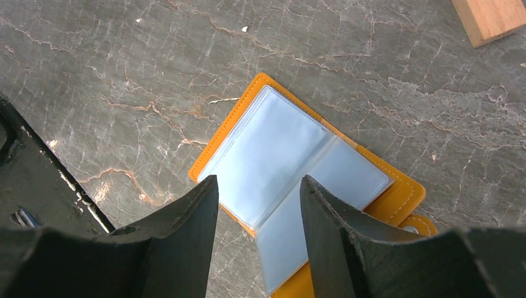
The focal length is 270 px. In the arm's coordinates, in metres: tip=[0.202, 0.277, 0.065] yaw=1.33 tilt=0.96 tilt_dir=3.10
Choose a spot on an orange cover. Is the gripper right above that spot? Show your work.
Orange cover: at (391, 208)
Going straight down, the gripper lands at: (276, 176)
Offset right in the picture ≈ 0.077 m
Offset up in the picture ≈ -0.019 m
Picture right, in the arm's axes = (cos(yaw), sin(yaw)) = (cos(1.33), sin(1.33)) = (0.238, 0.971)
Picture up, in the arm's axes = (-sin(yaw), cos(yaw)) = (-0.971, 0.238)
Move = offset right × picture right + offset up × picture up = 0.077 × (0.238, 0.971) + (-0.019) × (-0.971, 0.238) = (0.037, 0.070) m
Goal = tip + move = (0.202, 0.277) + (0.037, 0.070) = (0.239, 0.347) m
Distance to move = √(0.037² + 0.070²) = 0.079 m
Lined up (within 0.02 m)? 0.079 ≥ 0.02, so no
